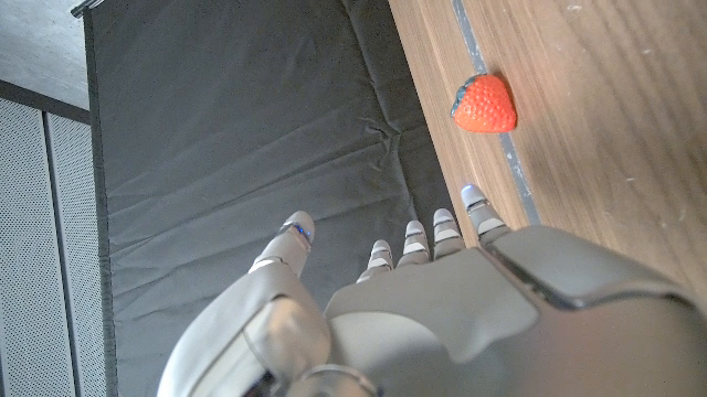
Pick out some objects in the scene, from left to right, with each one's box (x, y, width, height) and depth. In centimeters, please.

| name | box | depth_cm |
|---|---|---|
| black cloth | [86, 0, 365, 396] | 56.5 |
| red strawberry | [452, 75, 65, 57] | 18.8 |

